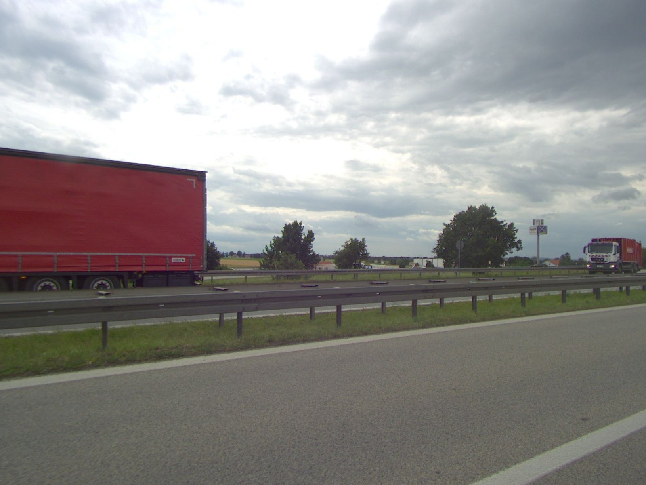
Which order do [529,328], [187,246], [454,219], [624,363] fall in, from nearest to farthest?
[624,363] → [529,328] → [187,246] → [454,219]

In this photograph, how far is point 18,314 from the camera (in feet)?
14.9

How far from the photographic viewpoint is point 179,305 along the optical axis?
564 centimetres

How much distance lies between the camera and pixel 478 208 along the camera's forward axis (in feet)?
192

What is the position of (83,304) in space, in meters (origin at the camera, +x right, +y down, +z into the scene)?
(-3.11, 0.78, 5.00)

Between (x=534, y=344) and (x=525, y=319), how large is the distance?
2.18m

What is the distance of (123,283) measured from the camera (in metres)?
6.80

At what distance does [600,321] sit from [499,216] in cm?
5513

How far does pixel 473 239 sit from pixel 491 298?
49.7m

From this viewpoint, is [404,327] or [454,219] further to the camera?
[454,219]

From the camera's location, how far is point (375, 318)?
7465mm

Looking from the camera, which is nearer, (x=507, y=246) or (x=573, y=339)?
(x=573, y=339)

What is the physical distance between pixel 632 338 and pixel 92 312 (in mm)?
8290

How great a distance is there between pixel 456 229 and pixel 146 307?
59.7 meters

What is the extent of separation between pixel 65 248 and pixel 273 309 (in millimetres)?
6266

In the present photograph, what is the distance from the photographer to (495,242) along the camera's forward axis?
56.2 meters

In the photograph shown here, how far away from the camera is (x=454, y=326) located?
721cm

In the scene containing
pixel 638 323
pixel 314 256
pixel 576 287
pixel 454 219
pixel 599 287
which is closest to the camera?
pixel 638 323

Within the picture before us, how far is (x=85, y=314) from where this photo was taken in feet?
16.2

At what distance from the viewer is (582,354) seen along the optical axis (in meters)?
5.70

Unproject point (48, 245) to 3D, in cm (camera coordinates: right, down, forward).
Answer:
(-740, 9, 1030)

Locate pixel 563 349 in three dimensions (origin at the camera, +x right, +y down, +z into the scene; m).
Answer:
(3.42, 1.46, 5.86)

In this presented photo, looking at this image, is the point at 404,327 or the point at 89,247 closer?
the point at 404,327
